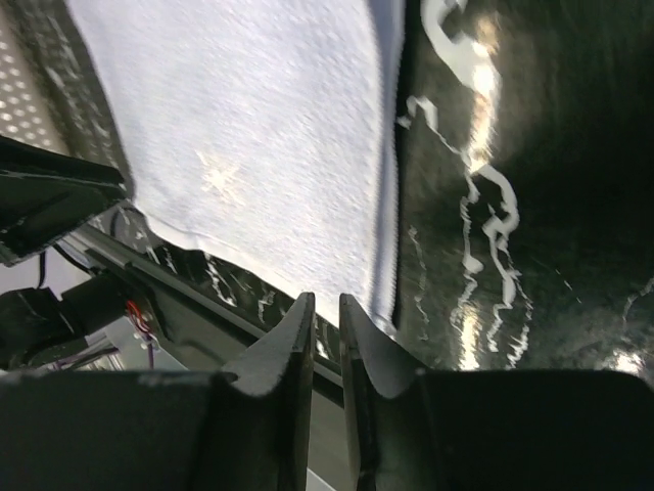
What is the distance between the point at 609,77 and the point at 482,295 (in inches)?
3.29

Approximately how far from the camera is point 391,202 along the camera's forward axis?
0.164 meters

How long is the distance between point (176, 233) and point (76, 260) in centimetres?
41.1

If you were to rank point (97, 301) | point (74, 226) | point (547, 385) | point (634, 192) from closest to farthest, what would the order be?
point (547, 385) → point (634, 192) → point (74, 226) → point (97, 301)

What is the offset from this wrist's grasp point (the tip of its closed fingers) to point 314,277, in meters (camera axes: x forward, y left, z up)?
(0.074, 0.008, 0.004)

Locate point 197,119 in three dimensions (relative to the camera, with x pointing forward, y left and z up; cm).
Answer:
(23.2, 7.8, 7.6)

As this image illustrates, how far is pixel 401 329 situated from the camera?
19.8cm

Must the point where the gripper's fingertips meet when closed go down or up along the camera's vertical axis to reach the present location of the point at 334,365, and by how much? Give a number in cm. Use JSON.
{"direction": "down", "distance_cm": 5.5}

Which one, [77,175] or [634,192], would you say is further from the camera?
[77,175]

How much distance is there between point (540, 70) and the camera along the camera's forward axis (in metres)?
0.109

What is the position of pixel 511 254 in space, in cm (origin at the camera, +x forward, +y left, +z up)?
(14.0, -6.3, -0.1)

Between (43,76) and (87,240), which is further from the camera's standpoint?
(87,240)

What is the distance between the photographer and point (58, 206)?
0.273 meters

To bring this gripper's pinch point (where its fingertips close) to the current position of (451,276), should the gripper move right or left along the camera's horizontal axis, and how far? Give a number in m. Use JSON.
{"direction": "right", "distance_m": 0.050}

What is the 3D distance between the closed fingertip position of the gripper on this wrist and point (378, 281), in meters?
0.045

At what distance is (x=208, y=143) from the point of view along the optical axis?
0.772 feet

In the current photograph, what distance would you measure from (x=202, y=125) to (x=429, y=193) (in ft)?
0.479

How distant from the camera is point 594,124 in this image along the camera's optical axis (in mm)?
106

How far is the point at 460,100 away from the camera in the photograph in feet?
0.419

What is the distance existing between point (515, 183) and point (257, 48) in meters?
0.123

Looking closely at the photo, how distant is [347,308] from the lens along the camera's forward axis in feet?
0.423

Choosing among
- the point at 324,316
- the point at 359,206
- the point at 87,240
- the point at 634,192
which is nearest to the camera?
the point at 634,192

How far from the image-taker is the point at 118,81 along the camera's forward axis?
0.280 metres

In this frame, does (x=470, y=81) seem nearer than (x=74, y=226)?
Yes

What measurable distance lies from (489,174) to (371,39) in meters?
0.062

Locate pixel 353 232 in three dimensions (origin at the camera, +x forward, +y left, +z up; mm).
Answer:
(185, -10, 8)

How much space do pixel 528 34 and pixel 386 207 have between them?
0.078 m
